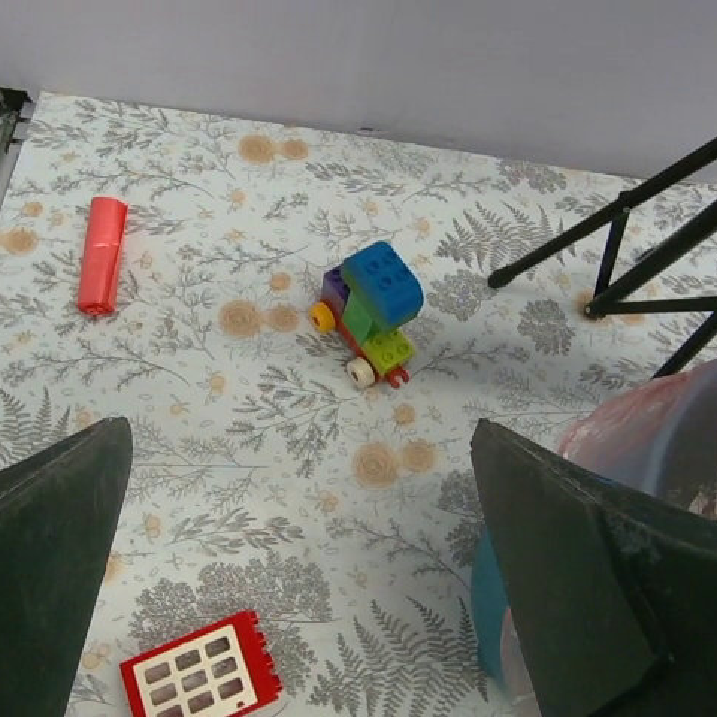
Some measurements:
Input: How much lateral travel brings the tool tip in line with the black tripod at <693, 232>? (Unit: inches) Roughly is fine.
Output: 12 inches right.
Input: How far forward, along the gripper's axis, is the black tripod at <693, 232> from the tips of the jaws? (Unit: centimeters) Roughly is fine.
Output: 28 centimeters.
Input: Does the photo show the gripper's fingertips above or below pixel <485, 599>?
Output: Above.
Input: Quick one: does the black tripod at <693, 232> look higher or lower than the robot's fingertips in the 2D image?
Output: Higher.
